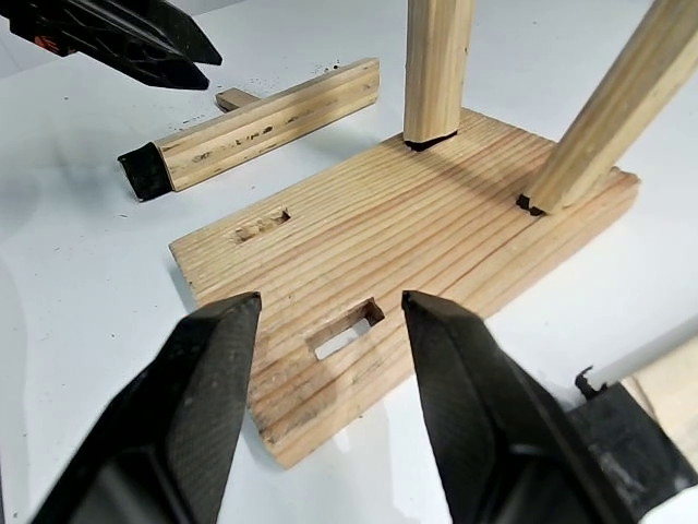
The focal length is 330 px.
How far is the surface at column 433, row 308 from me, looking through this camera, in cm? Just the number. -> 8.2
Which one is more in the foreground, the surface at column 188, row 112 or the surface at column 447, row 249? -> surface at column 447, row 249
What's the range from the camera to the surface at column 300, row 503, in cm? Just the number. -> 12.2
